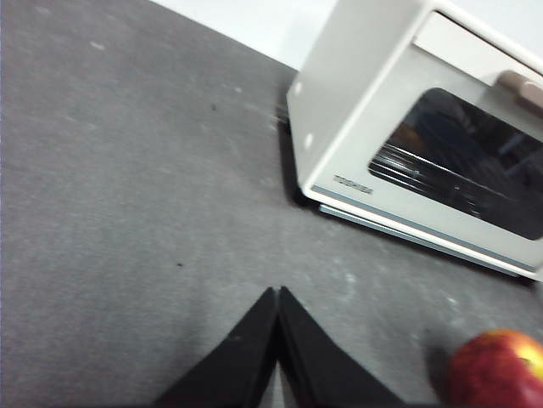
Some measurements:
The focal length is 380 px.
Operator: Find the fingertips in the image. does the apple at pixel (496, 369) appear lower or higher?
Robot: lower
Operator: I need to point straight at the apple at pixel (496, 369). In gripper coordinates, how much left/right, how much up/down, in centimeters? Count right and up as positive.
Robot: (14.2, -11.9)
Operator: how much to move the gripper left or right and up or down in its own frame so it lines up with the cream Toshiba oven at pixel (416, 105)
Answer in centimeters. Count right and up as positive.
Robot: (10.6, 3.8)
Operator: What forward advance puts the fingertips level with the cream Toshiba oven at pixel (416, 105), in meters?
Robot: 0.202
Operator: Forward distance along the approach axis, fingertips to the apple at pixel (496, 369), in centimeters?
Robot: 9.5
